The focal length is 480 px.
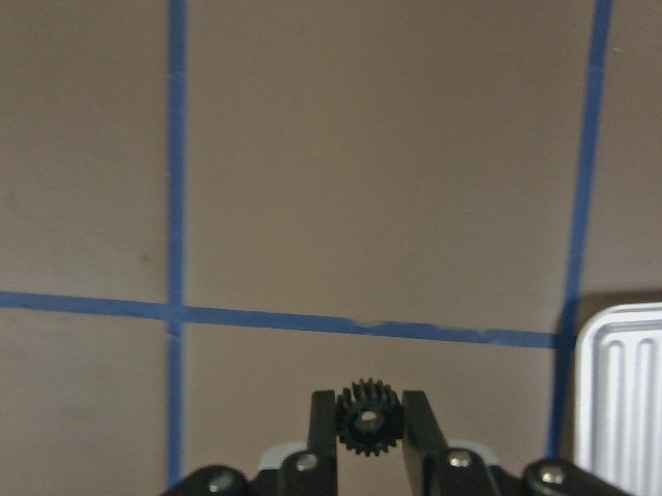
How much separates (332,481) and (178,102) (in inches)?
8.96

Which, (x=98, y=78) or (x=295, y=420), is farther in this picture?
(x=295, y=420)

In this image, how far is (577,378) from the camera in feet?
0.979

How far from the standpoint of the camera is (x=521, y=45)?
270mm

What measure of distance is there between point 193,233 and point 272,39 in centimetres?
11.7

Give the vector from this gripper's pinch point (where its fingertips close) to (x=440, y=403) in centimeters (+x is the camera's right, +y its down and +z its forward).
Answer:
(5.5, 4.0, 14.0)

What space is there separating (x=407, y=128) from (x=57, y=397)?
0.266m

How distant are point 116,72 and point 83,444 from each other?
0.226m

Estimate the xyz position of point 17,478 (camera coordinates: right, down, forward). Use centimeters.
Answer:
(-20.0, 14.6, 30.2)

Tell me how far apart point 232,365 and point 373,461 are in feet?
0.356

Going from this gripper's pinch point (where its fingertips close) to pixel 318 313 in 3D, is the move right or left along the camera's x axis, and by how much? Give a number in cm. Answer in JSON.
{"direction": "left", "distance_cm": 2.1}

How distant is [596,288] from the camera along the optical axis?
29.2 centimetres

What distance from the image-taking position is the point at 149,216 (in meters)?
0.278

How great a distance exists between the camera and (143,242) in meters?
0.281

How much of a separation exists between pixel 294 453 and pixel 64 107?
0.244 metres

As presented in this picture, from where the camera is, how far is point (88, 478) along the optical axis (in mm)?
303

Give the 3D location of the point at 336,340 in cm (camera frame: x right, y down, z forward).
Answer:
(0.2, 5.6, 29.3)

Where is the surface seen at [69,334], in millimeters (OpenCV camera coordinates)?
(-158, 52, 288)

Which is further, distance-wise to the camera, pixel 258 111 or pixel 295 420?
pixel 295 420

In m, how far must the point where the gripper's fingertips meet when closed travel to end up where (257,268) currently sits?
0.144

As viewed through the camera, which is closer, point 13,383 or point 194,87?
point 194,87

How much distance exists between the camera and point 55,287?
0.284 m

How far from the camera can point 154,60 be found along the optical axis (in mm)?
265

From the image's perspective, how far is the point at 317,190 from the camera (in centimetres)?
27.9

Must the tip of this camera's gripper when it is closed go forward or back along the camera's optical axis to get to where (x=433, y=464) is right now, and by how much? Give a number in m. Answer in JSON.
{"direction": "back", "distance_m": 0.051}
